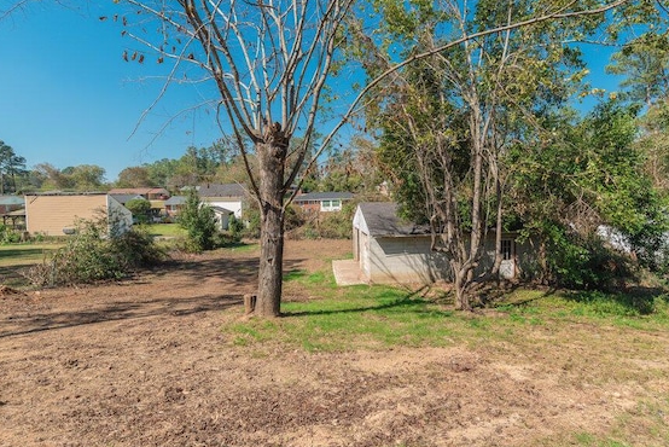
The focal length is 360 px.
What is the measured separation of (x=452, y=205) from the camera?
9.63 meters

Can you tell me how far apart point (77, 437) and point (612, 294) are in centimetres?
1301

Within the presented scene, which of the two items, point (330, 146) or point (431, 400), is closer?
point (431, 400)

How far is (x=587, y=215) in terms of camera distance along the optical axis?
8648 millimetres

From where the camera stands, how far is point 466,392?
4435 mm

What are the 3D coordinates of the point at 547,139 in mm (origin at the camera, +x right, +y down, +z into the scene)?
(4426, -1744, 7150)

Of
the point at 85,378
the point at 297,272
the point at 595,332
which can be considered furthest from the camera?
the point at 297,272

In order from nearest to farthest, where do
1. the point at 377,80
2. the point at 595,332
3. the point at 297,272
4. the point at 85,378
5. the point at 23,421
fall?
1. the point at 23,421
2. the point at 85,378
3. the point at 377,80
4. the point at 595,332
5. the point at 297,272

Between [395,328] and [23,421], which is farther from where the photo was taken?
[395,328]

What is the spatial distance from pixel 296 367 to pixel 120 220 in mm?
13990

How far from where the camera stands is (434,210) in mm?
9745

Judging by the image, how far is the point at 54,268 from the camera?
1243cm

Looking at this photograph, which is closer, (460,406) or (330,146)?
(460,406)

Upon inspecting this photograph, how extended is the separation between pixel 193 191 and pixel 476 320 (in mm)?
19170

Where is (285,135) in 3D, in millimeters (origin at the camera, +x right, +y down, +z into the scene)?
(-981, -1781, 7226)

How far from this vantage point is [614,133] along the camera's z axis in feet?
29.7

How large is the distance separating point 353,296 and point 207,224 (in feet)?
48.4

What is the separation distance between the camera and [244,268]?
53.0ft

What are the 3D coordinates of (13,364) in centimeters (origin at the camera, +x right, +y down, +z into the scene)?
(-472, 207, 555)

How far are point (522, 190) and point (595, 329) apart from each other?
377cm

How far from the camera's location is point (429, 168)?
9499mm

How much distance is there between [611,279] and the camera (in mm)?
10788

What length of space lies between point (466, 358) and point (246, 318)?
438 centimetres
